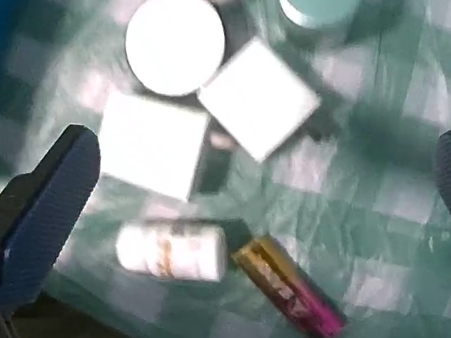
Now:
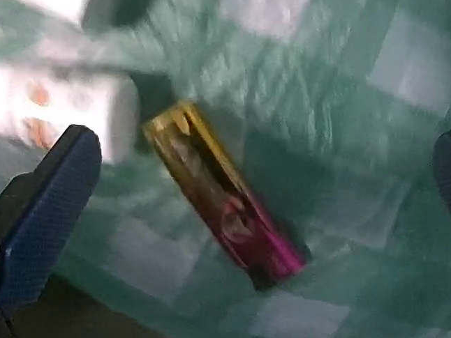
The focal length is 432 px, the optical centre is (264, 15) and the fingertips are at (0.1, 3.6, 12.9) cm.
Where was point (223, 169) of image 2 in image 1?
[286, 273]
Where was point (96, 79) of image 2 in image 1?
[202, 230]
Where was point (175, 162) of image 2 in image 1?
[254, 272]
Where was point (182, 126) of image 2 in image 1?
[257, 251]
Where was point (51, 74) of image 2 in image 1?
[170, 230]
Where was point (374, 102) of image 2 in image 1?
[378, 221]
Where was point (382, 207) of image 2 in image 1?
[390, 284]
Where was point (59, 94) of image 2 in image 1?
[177, 242]
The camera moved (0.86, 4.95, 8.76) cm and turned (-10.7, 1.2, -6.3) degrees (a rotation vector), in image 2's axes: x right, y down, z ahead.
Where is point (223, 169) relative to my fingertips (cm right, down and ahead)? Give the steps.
Same point in image 1: (286, 273)
Lens distortion: noticeable, but triangulation still works here
With the camera's turn undone = (286, 273) rotated by (10.7, -1.2, 6.3) degrees = (254, 174)
Disparity in x = 254 - 223 = 31 px
Pixels from centre = 254 - 264 = -10 px
Depth = (focal length * move right - pixels from centre * move ahead) / disparity = (432 * 0.86 - (-10) * 8.76) / 31 = (371.52 - (-87.6)) / 31 = 459.12 / 31 = 14.8 cm
Right of the camera: about -1.5 cm
Down from the camera: about 5.6 cm
From the fingertips = (right, down, depth) - fingertips = (-1.5, 5.6, 14.8) - (0.1, 3.6, 12.9) = (-1.6, 2.0, 1.9) cm
Would closing now pinch that exact spot? no
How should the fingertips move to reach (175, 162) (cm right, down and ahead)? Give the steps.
Same point in image 1: (254, 272)
Lens distortion: noticeable, but triangulation still works here
With the camera's turn undone = (254, 272) rotated by (10.7, -1.2, 6.3) degrees = (225, 170)
Disparity in x = 225 - 175 = 50 px
Pixels from centre = 225 - 264 = -39 px
Depth = (focal length * move right - pixels from centre * move ahead) / disparity = (432 * 0.86 - (-39) * 8.76) / 50 = (371.52 - (-341.64)) / 50 = 713.16 / 50 = 14.3 cm
Right of the camera: about -3.1 cm
Down from the camera: about 5.2 cm
From the fingertips = (right, down, depth) - fingertips = (-3.1, 5.2, 14.3) - (0.1, 3.6, 12.9) = (-3.2, 1.6, 1.4) cm
Would closing now pinch that exact spot? no
